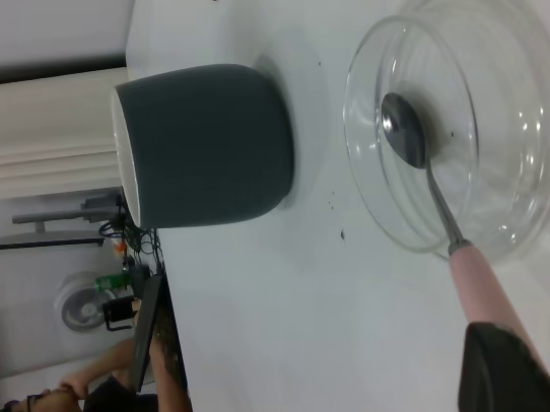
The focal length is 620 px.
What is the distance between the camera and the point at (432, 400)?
Roughly 0.254 m.
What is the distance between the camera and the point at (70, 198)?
Roughly 2.284 m.
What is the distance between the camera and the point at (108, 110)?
Roughly 0.942 m.
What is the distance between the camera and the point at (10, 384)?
Roughly 3.005 m.
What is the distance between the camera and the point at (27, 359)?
Roughly 3.009 m.
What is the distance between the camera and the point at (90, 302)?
Roughly 2.961 m.
